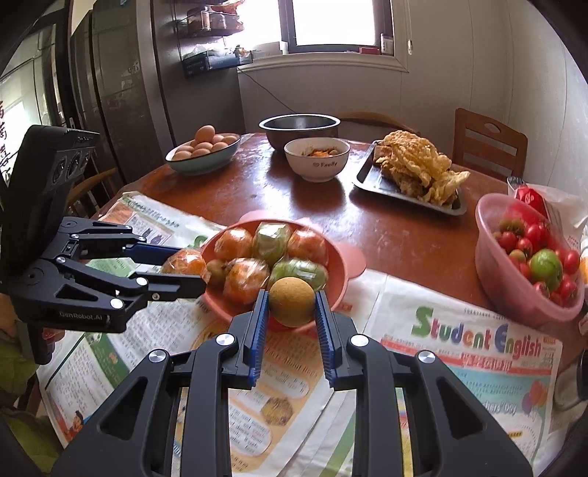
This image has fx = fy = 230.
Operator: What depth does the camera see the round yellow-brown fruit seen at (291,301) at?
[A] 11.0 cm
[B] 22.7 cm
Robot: [A] 11.0 cm
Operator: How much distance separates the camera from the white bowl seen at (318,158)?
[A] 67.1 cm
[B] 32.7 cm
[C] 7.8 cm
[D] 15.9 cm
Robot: [B] 32.7 cm
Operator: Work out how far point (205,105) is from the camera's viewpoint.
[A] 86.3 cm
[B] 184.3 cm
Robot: [A] 86.3 cm
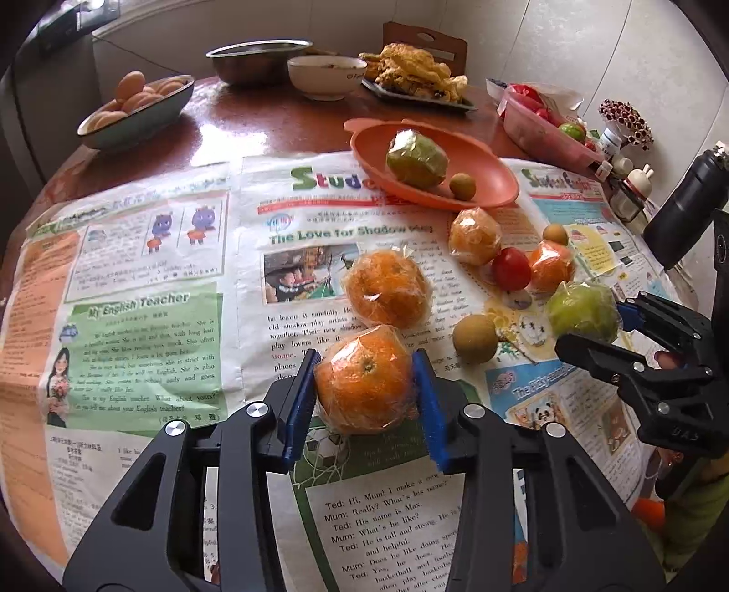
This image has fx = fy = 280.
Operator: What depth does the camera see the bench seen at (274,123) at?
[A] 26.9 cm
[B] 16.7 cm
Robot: [A] 26.9 cm
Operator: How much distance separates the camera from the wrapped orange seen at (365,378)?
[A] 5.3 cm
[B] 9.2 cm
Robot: [B] 9.2 cm
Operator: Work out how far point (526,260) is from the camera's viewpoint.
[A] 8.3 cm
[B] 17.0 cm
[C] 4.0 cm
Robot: [B] 17.0 cm
